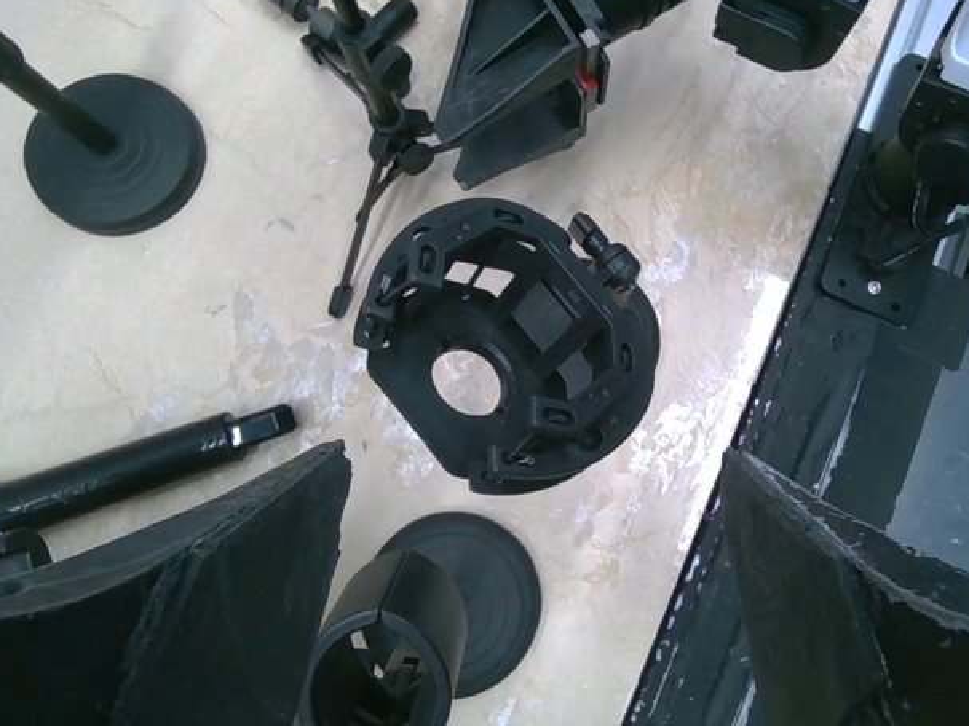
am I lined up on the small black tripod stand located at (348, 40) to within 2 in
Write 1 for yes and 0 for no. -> 0
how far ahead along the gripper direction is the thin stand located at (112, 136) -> 31.4 cm or so.
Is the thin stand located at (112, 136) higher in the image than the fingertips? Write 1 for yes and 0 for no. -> 1.
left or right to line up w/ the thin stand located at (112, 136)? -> left
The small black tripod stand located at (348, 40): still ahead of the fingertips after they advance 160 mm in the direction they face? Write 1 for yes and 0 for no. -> 1
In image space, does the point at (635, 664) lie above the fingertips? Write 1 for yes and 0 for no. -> 0.
